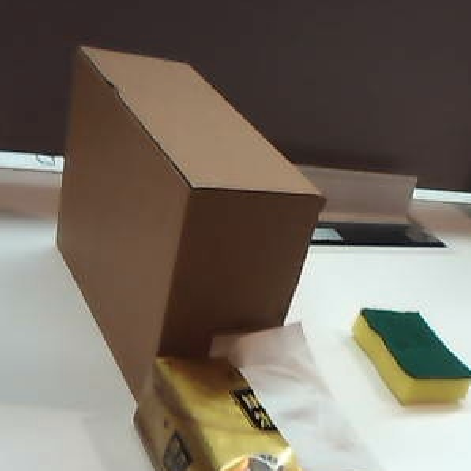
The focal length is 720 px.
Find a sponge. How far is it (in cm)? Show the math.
Location: (422, 373)
Opposite edges: (365, 308), (450, 402)
Apparent size = sqrt((450 - 365)^2 + (402 - 308)^2) = 127 px
Actual size ≈ 11.6 cm
Distance from the camera = focal length * actual size / apparent size = 720 * 11.6 / 127 = 65.8 cm
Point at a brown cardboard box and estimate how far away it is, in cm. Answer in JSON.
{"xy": [187, 220], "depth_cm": 41.1}
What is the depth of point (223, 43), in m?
0.75
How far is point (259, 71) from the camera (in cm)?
79.6
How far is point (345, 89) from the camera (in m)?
0.87
